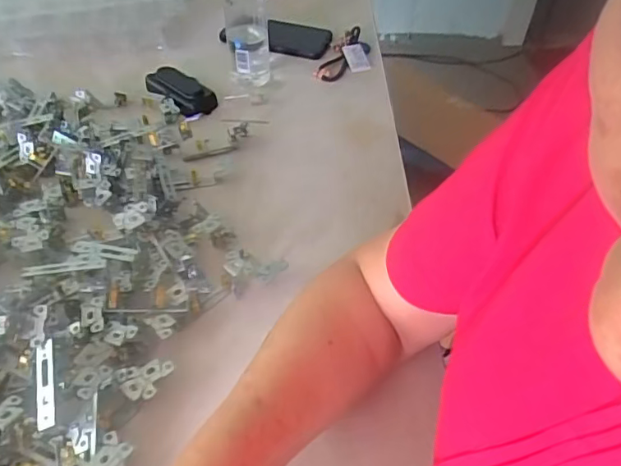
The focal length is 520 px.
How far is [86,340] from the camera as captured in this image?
439 millimetres

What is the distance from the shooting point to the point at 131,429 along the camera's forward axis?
0.414 metres

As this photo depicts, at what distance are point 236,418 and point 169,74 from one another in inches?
22.26

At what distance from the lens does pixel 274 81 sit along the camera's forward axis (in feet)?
2.492

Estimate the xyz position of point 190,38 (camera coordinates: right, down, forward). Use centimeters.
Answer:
(-19.1, -31.1, 83.9)

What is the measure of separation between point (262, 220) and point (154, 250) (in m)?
0.125

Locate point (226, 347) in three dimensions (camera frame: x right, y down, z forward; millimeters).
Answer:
(-75, 102, 466)

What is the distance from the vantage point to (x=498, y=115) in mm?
2179

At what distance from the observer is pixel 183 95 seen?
700mm

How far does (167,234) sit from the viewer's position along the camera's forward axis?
1.706ft

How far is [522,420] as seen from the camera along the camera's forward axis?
266 millimetres

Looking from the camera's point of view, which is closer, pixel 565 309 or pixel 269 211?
pixel 565 309

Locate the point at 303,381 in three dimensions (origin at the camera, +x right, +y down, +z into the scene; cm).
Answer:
(-0.5, 9.6, 33.8)

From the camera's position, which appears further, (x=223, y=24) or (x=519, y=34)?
(x=519, y=34)

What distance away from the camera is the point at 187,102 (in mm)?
691

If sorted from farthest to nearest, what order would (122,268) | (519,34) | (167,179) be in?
(519,34)
(167,179)
(122,268)

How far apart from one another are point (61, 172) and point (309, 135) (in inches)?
11.81

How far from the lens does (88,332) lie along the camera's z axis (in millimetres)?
440

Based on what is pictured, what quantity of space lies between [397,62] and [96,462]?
2.033 m

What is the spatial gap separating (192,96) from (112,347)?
37.8 cm

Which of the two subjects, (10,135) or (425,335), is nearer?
(425,335)

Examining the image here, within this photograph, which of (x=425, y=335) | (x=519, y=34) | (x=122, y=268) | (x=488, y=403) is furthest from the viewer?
(x=519, y=34)

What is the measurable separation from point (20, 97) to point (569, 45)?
7.002 feet
